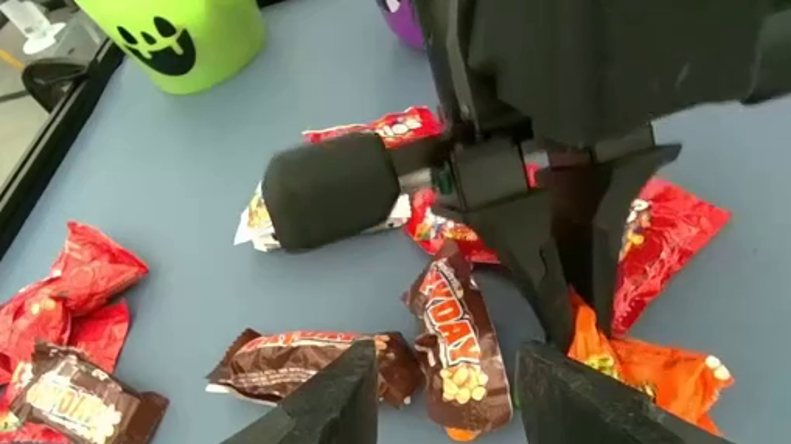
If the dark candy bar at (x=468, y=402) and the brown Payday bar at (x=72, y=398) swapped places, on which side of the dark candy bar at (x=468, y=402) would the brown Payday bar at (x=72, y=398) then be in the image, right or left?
Right
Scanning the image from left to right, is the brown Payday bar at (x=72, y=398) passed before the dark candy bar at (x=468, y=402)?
Yes
